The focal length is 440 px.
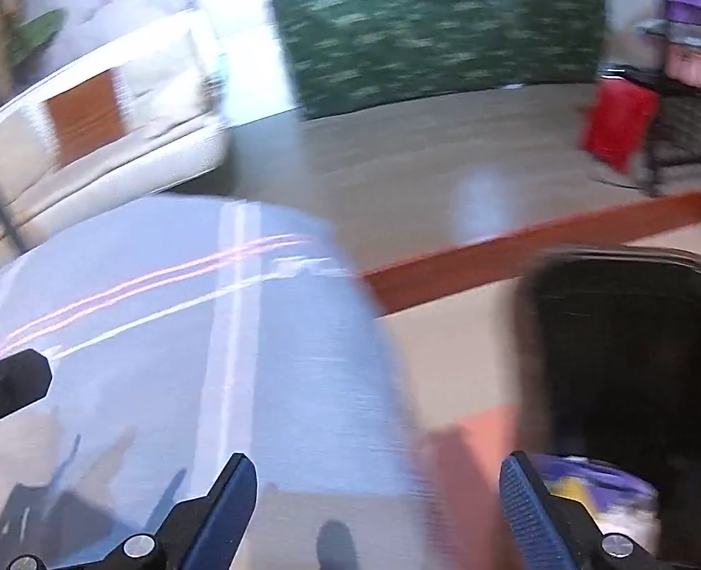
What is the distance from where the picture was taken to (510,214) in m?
1.195

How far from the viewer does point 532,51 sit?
2088 millimetres

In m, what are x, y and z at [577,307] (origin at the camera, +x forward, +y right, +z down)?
(0.328, 0.189, 0.014)

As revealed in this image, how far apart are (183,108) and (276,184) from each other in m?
0.480

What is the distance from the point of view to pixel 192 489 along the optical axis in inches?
6.50

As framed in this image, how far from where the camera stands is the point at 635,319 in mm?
321

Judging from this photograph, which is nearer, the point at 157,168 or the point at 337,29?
the point at 157,168

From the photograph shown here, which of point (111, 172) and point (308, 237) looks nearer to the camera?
point (308, 237)

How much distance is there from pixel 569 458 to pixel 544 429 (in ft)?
1.003

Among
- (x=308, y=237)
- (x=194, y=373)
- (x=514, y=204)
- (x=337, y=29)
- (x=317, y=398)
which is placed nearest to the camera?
(x=317, y=398)

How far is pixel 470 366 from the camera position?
3.213ft

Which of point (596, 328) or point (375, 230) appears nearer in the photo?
point (596, 328)

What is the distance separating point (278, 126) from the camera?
2.236 meters

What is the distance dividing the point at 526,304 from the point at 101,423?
0.905ft

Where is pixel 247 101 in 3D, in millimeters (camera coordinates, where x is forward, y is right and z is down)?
(2443, -633, -1128)

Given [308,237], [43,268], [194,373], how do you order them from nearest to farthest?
1. [194,373]
2. [308,237]
3. [43,268]

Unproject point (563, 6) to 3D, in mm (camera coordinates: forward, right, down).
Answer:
(1931, 1160, -1685)

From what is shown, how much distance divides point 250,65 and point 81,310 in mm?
2434

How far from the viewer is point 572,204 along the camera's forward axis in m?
1.192

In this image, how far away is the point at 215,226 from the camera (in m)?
0.348

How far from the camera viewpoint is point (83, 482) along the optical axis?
18.6 centimetres

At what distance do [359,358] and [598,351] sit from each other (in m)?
0.260

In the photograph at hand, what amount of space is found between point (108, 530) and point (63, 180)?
163.2cm
